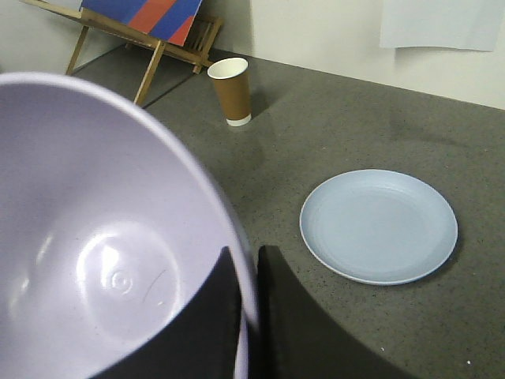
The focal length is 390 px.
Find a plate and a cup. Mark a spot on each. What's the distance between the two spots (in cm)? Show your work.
Plate: pixel (377, 227), depth ≈ 59.5 cm
Cup: pixel (229, 73), depth ≈ 86.4 cm
Gap across the image ≈ 38.7 cm
Depth gap = 86.4 - 59.5 = 26.9 cm
Straight-line distance = √(gap across the image² + depth gap²) = √(38.7² + 26.9²) = 47.1 cm
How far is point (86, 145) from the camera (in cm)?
14.8
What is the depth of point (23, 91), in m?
0.126
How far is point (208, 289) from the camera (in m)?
0.090
